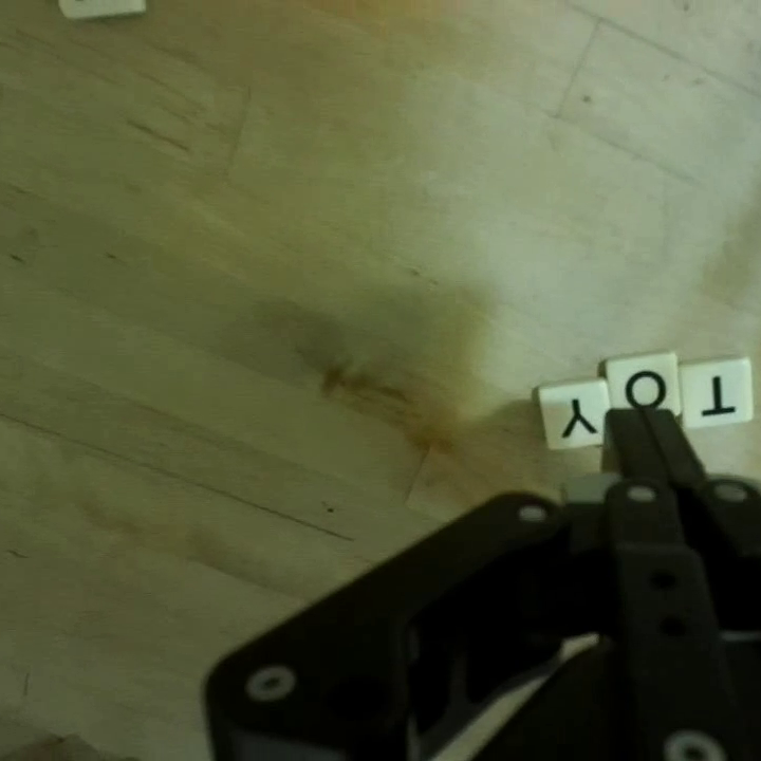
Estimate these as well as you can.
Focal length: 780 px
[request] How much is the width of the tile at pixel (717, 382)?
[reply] 1.9 cm
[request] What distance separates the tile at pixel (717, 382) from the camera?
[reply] 20.9 cm
